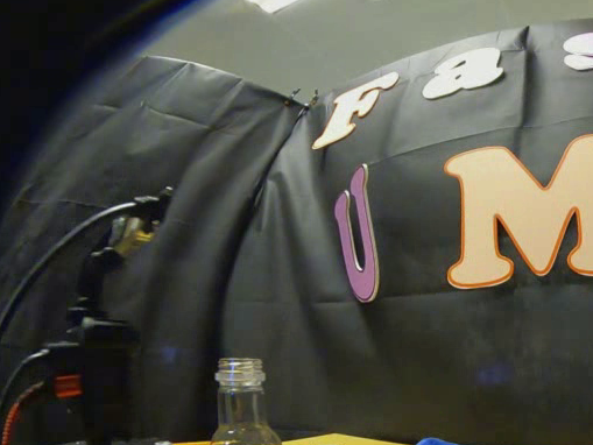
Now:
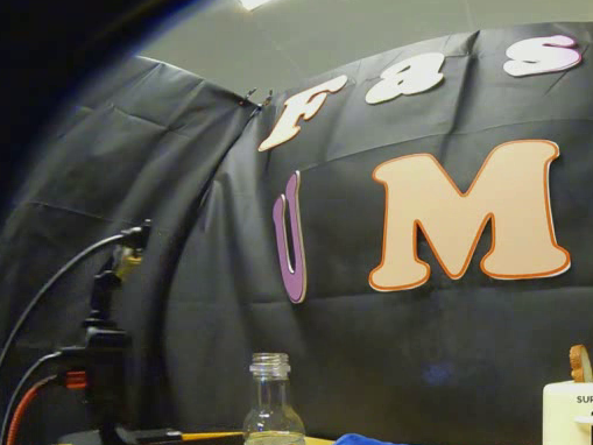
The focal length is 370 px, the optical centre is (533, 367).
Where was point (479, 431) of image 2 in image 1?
[571, 435]
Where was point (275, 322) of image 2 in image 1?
[342, 322]
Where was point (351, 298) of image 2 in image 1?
[426, 297]
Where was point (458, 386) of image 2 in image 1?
[545, 387]
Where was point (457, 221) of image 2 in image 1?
[540, 216]
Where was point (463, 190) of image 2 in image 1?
[543, 183]
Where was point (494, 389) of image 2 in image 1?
[585, 390]
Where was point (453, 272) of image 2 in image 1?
[539, 268]
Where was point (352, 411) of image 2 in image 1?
[431, 415]
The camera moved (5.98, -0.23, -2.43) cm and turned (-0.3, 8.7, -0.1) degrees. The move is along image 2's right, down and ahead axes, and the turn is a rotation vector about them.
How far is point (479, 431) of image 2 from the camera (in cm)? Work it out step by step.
In image 1: (571, 435)
Lens distortion: too large to triangulate
Depth ≈ 67.4 cm
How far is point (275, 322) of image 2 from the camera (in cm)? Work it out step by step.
In image 1: (342, 322)
Lens distortion: too large to triangulate
Depth ≈ 72.2 cm
